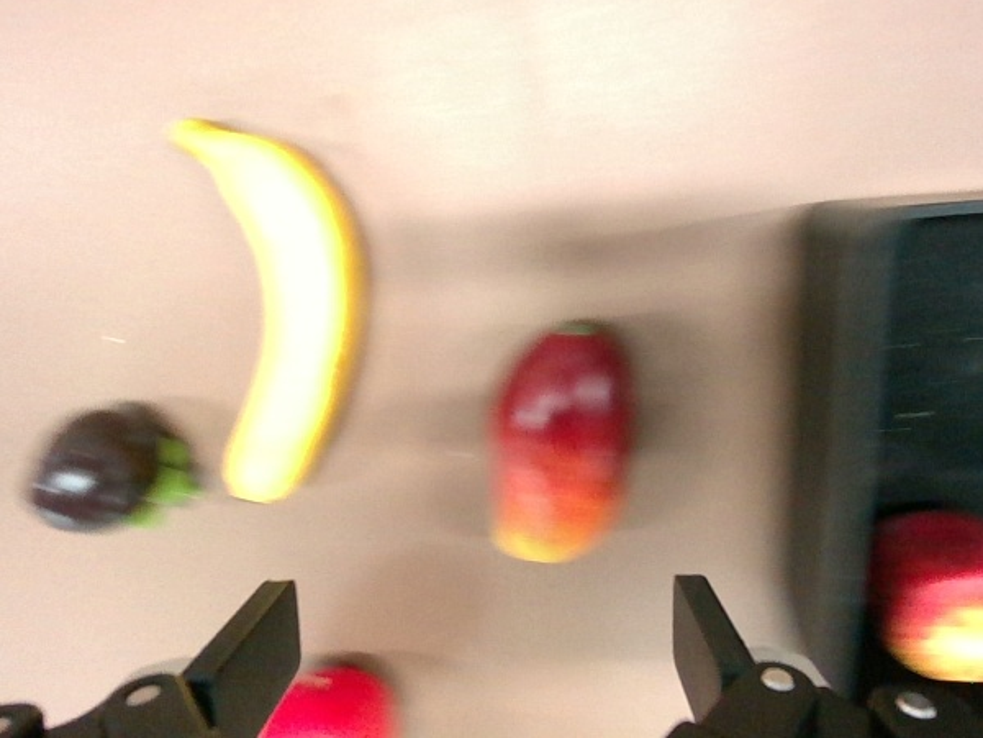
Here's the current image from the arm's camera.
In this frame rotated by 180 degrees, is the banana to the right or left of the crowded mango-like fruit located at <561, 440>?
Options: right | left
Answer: right
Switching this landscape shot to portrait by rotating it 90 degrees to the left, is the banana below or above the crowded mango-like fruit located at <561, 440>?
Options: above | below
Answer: below
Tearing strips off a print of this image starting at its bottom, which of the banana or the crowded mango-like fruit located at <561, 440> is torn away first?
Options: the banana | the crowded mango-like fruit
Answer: the crowded mango-like fruit
